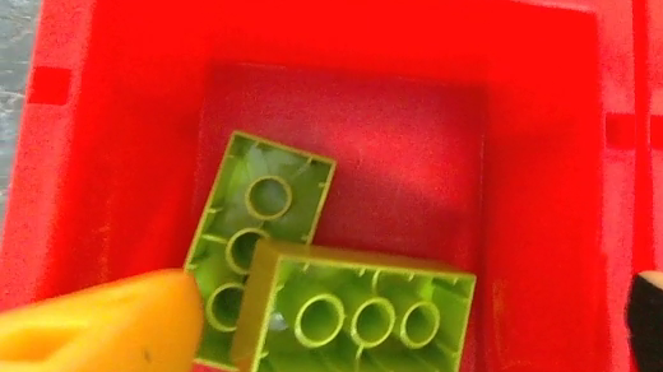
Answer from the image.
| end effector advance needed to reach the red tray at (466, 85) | 3.7 inches |
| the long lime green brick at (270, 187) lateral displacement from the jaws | 1.6 inches left |
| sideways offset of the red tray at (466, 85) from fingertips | 0.8 inches right |
